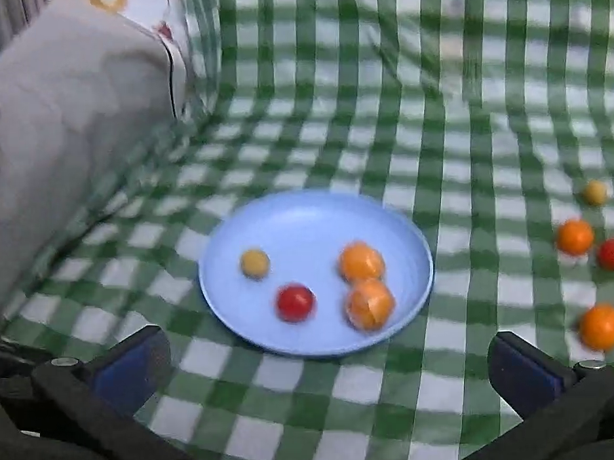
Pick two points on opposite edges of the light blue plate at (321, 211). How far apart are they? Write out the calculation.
Actual span ≈ 19.9 cm
Opposite edges: (198, 274), (434, 274)
Apparent span = 434 - 198 = 236 px
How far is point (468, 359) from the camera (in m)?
0.354
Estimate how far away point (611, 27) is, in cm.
56.4
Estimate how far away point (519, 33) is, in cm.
60.6
